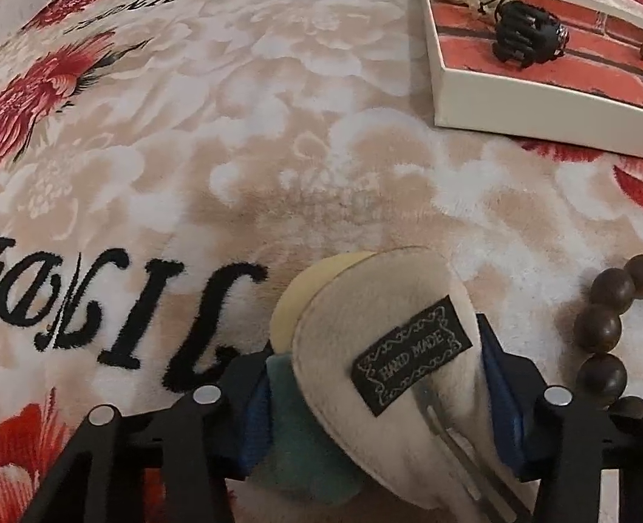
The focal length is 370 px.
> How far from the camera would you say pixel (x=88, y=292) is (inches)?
5.6
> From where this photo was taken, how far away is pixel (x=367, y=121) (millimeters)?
188
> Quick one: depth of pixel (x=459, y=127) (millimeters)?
177
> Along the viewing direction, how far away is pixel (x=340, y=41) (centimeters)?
24.2
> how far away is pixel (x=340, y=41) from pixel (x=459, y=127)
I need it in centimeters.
12.8
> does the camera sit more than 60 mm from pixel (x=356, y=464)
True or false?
true
